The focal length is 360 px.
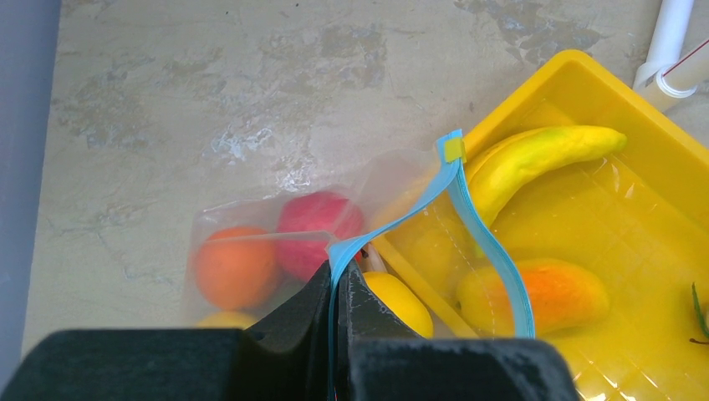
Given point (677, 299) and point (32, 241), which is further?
point (32, 241)

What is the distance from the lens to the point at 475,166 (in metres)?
0.306

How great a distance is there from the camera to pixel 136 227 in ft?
1.223

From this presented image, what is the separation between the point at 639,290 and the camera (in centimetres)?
31.9

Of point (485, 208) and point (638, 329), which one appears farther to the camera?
point (638, 329)

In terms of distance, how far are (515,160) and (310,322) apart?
0.247 metres

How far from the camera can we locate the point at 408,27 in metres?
0.396

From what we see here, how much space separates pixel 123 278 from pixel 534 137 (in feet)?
1.346

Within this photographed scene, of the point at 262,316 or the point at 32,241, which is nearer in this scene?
the point at 262,316

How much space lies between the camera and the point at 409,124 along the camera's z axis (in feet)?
1.221

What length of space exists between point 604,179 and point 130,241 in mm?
480

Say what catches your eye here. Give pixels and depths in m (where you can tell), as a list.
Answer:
- banana (535, 159): 0.280 m
- clear zip-top bag (252, 226)
- teal-blue zipper strip (494, 251)
- red apple (316, 226)

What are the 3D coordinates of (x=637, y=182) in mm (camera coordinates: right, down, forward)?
(265, -20, 339)

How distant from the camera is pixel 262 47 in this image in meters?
0.406

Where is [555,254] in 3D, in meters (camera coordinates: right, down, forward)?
(0.181, 0.047, 0.331)

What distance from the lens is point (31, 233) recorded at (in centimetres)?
38.4

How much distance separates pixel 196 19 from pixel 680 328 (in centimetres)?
58.7

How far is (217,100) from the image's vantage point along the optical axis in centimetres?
39.6
